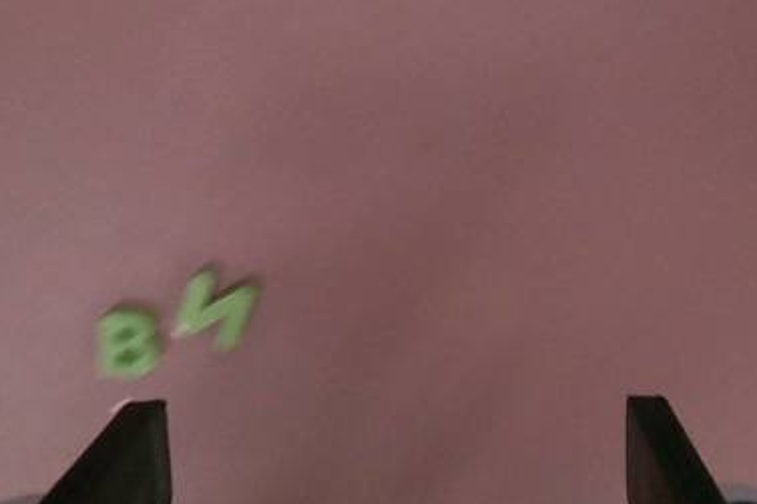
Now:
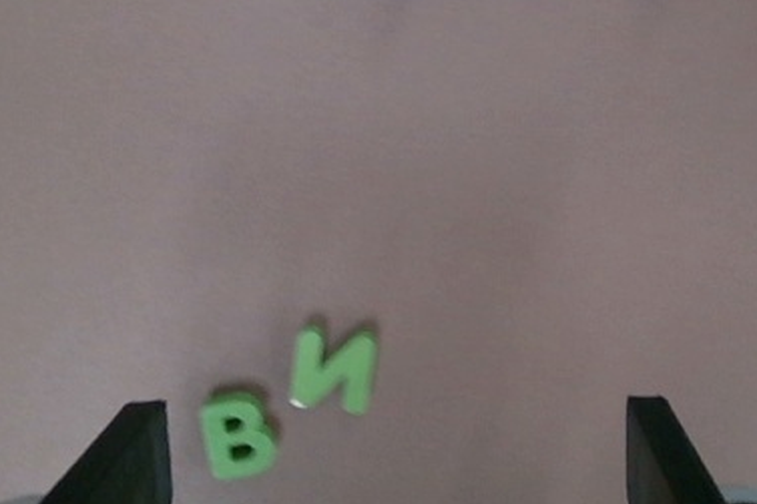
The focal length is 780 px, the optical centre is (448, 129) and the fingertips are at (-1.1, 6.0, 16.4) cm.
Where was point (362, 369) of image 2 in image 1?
[241, 313]
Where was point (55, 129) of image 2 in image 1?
[29, 66]
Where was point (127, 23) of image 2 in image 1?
out of view
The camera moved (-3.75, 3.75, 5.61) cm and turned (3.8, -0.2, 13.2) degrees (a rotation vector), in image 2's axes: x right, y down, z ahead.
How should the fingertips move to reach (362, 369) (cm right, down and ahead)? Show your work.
Match in image 1: (241, 313)
Lens distortion: small
Corrected for the turn = (241, 313) rotated by (-3.8, 0.2, -13.2) degrees = (294, 411)
Shift in x = 294 − 362 = -68 px
Pixels from centre = 294 − 448 = -154 px
Depth = (focal length × move right − pixels from centre × move ahead) / shift = (780 × (-3.75) − (-154) × 5.61) / (-68) = (-2925 − (-863.94)) / (-68) = -2061.06 / (-68) = 30.3 cm
Right of the camera = (x − centre x) × depth / focal length = (362 − 448) × 30.3 / 780 = -3.3 cm
Down from the camera = (y − centre y) × depth / focal length = (369 − 129) × 30.3 / 780 = 9.3 cm
Offset = (right, down, depth) − fingertips = (-3.3, 9.3, 30.3) − (-1.1, 6.0, 16.4) = (-2.2, 3.3, 13.9) cm
Between the fingers? no
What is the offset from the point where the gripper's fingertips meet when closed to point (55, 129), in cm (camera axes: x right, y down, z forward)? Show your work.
Match in image 1: (29, 66)
Lens distortion: small
Corrected for the turn = (29, 66) rotated by (-3.8, 0.2, -13.2) degrees = (35, 214)
Shift in y = 214 − 129 = 85 px
Pixels from centre = 214 − 129 = 85 px
Depth = (focal length × move down − pixels from centre × move ahead) / shift = (780 × 3.75 − 85 × 5.61) / 85 = (2925 − 476.85) / 85 = 2448.15 / 85 = 28.8 cm
Right of the camera = (x − centre x) × depth / focal length = (55 − 448) × 28.8 / 780 = -14.5 cm
Down from the camera = (y − centre y) × depth / focal length = (129 − 129) × 28.8 / 780 = 0.0 cm
Offset = (right, down, depth) − fingertips = (-14.5, 0.0, 28.8) − (-1.1, 6.0, 16.4) = (-13.4, -6.0, 12.4) cm
Between the fingers? no
